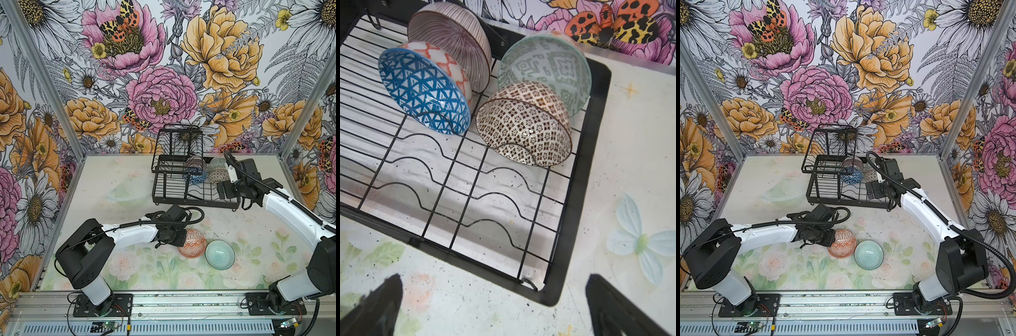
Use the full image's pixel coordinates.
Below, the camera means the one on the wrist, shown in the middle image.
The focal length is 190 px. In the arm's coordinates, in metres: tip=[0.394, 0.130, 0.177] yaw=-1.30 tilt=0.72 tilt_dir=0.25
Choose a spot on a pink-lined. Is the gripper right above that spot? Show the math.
Pink-lined: pixel (452, 38)
Spot straight below the gripper: (490, 251)
Gap right in the image ≈ -0.057 m
Gap up in the image ≈ 0.276 m
Image right, in the arm's axes = (cos(yaw), sin(yaw)) = (cos(-1.30), sin(-1.30)) = (0.267, -0.964)
Image up, in the arm's axes = (-sin(yaw), cos(yaw)) = (0.964, 0.267)
Move = gap right · image right + gap up · image up = -0.057 · (0.267, -0.964) + 0.276 · (0.964, 0.267) = (0.251, 0.129) m
Target = tip + move = (0.394, 0.130) + (0.251, 0.129) = (0.645, 0.259) m
Length of the move = √(0.251² + 0.129²) = 0.282 m
Lined up (within 0.02 m)? 0.282 ≥ 0.02, so no
